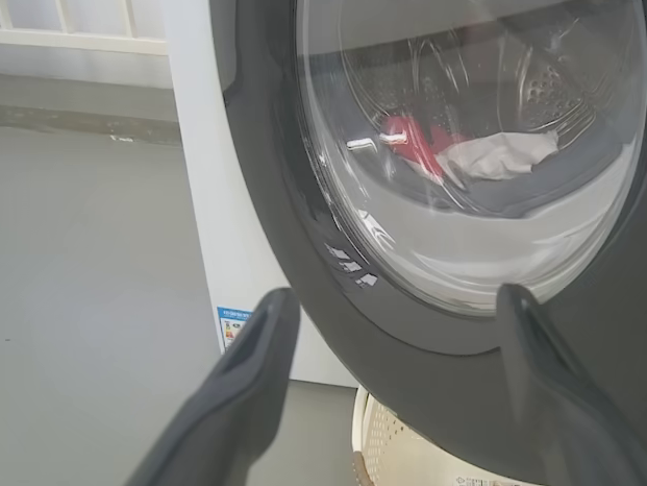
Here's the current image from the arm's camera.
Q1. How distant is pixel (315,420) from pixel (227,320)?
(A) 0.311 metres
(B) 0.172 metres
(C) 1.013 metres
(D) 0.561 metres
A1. (B) 0.172 metres

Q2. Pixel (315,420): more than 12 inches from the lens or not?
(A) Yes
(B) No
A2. (A) Yes

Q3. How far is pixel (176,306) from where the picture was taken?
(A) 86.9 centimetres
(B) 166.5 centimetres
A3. (A) 86.9 centimetres

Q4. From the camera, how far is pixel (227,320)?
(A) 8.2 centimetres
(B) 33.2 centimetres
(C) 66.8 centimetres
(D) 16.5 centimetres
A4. (C) 66.8 centimetres

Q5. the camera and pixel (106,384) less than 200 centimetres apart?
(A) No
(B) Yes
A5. (B) Yes

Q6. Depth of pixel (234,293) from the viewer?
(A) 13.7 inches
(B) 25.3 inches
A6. (B) 25.3 inches

